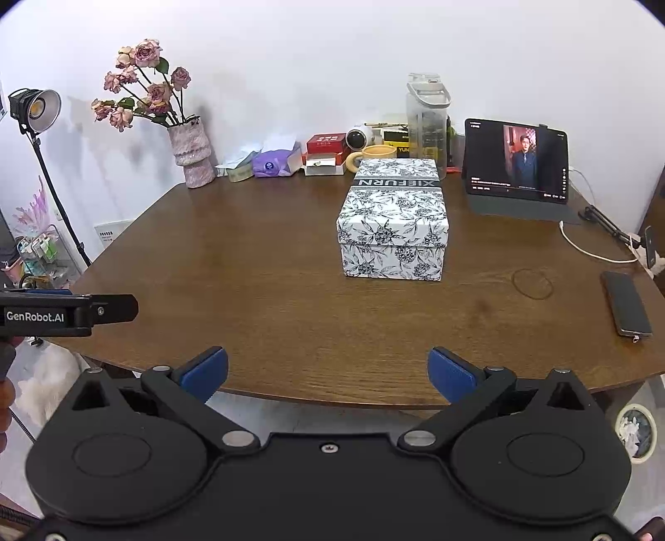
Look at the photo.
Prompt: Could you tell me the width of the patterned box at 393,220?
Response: Roughly 15.4cm.

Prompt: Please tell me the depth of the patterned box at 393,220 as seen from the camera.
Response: Around 41.6cm.

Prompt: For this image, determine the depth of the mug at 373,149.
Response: Approximately 80.9cm.

